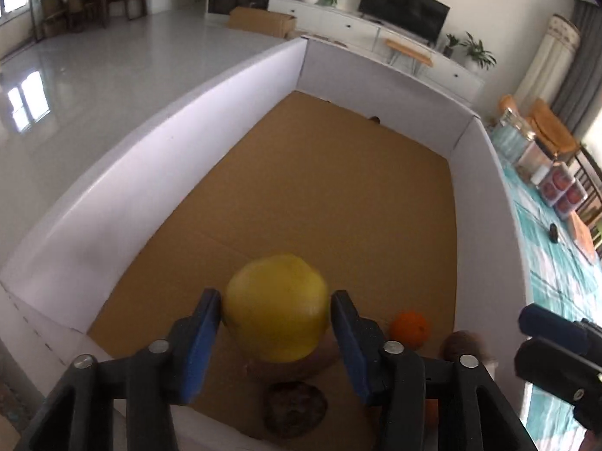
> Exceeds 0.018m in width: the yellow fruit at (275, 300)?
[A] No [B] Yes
[B] Yes
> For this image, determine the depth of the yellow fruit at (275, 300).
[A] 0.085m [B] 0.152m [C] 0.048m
[A] 0.085m
